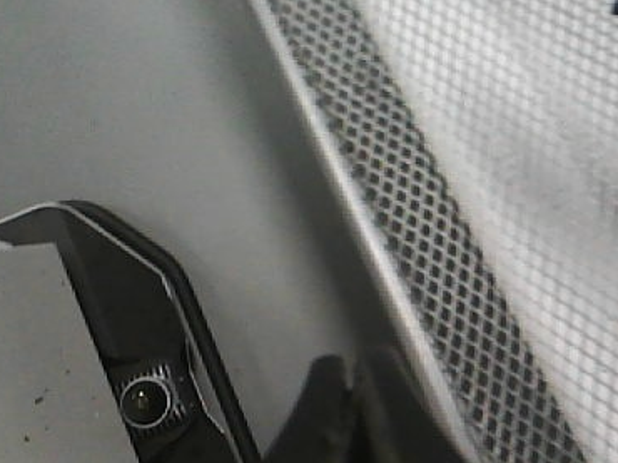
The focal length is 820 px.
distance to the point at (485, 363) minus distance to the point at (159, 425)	-0.55 m
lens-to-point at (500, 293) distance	0.27 m
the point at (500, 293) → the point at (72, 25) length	0.92 m
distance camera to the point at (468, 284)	0.27 m
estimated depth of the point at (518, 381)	0.26 m
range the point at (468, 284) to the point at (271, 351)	0.72 m
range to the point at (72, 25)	1.07 m
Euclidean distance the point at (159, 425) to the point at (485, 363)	0.60 m
